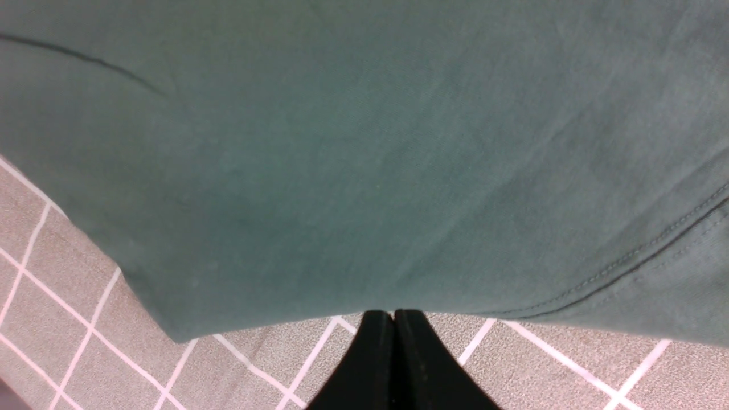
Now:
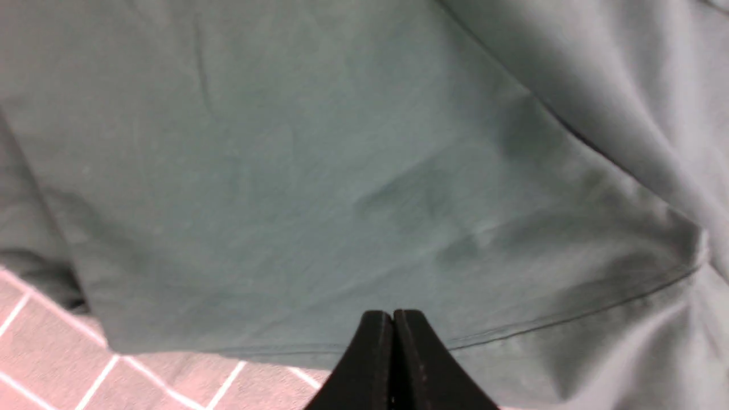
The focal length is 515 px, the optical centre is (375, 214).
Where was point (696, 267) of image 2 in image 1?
out of view
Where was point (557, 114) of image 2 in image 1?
out of view
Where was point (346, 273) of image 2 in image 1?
[496, 147]
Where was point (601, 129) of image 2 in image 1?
out of view
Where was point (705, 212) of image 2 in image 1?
out of view
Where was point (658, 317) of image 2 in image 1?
out of view
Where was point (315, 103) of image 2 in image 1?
out of view
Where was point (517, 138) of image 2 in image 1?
out of view
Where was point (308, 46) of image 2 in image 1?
out of view
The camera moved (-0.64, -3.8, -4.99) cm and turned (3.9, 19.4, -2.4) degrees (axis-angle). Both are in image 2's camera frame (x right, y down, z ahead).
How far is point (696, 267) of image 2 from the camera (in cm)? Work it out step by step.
Match in image 1: out of view, so can't triangulate
Depth by eye ≈ 24.6 cm
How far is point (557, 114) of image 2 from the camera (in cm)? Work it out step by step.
Match in image 1: out of view, so can't triangulate
Depth by eye ≈ 24.2 cm
